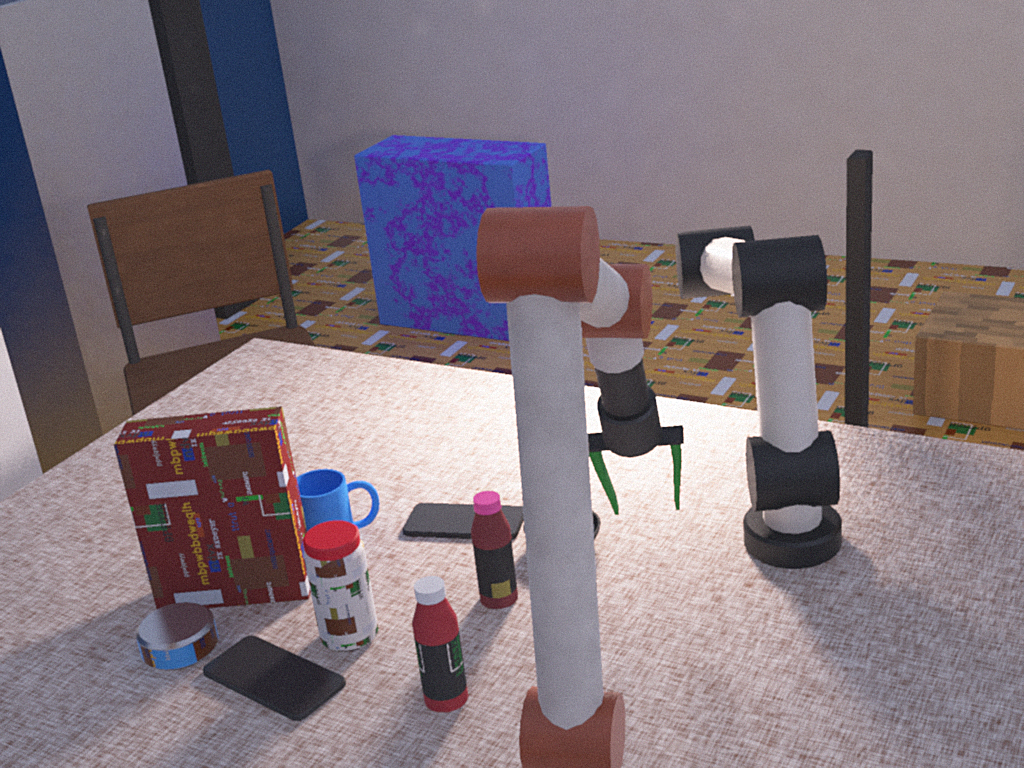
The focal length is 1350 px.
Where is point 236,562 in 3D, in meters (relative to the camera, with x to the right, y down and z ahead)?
(-0.313, 0.203, 1.529)

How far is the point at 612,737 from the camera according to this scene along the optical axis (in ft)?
3.59

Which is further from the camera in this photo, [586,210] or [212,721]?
[212,721]

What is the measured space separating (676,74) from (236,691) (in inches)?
138.39

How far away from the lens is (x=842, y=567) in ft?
4.94

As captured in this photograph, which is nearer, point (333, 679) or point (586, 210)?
point (586, 210)

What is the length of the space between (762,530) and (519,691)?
350 millimetres

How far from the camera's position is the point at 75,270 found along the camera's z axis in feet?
10.93

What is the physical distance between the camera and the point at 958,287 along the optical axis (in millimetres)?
4227

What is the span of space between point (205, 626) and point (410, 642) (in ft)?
0.74

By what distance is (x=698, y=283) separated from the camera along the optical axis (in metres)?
1.65

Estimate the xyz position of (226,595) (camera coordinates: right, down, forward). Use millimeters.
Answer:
(-329, 243, 1549)

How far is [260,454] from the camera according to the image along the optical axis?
1.47 meters

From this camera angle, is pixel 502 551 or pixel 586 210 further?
pixel 502 551

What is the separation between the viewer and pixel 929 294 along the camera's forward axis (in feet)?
13.78

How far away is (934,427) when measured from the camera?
3450 mm

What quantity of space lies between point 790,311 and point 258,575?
667 millimetres

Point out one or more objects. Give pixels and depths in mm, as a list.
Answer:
- box (216, 507): 1497 mm
- jar (340, 585): 1413 mm
